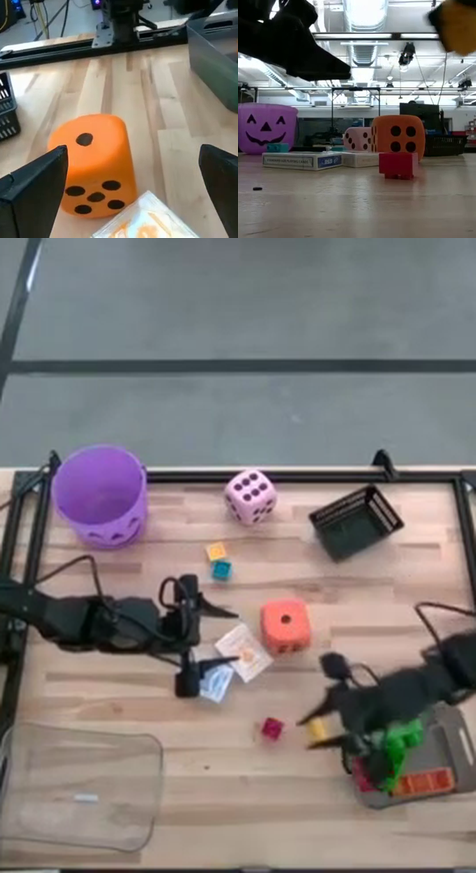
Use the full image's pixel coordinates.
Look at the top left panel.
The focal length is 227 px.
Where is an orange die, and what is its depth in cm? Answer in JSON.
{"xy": [95, 160], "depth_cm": 19.4}
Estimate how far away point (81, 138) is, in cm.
21.9
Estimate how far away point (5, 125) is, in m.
0.343
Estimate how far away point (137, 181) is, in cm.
26.4
